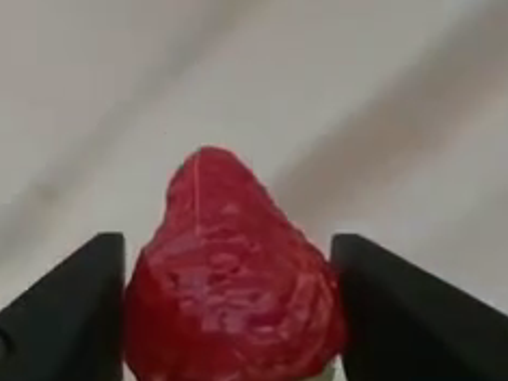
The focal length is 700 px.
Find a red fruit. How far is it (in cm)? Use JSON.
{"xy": [236, 330], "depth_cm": 8.7}
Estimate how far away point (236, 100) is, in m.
0.198
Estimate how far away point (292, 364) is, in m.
0.088
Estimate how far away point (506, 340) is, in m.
0.070
